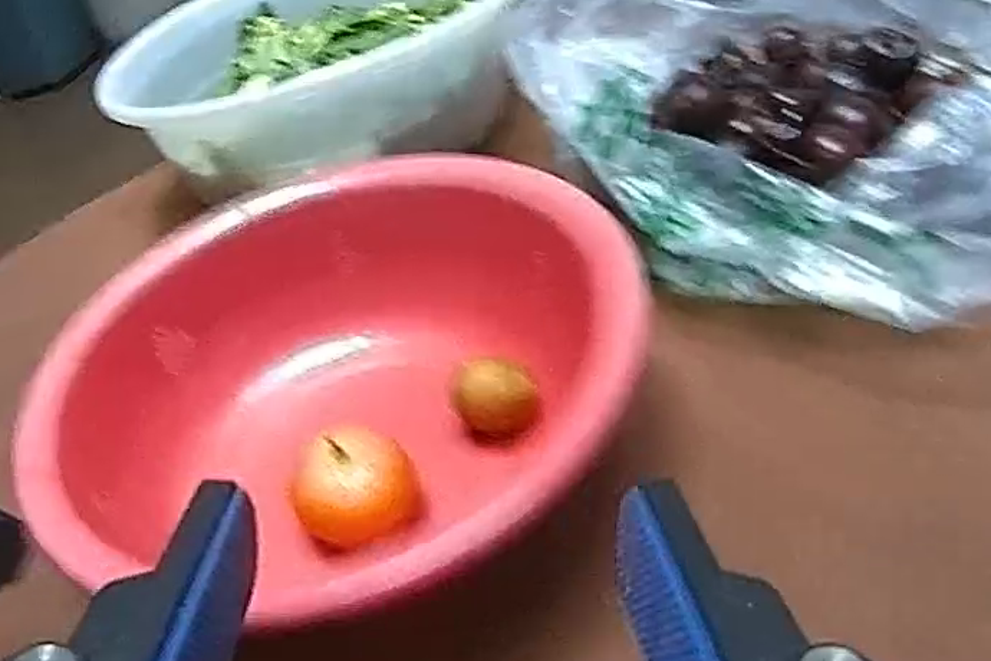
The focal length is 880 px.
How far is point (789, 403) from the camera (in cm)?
26.0
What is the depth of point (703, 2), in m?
0.34
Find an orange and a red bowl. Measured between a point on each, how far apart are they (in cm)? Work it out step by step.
Orange: at (355, 487), depth ~ 24.4 cm
Red bowl: at (331, 299), depth ~ 33.7 cm
Offset in the image plane ~ 5.4 cm
Depth offset = 33.7 - 24.4 = 9.3 cm
Straight-line distance = sqrt(offset in the image plane**2 + depth offset**2) = sqrt(5.4**2 + 9.3**2) = 10.8 cm
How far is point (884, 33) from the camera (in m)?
0.35
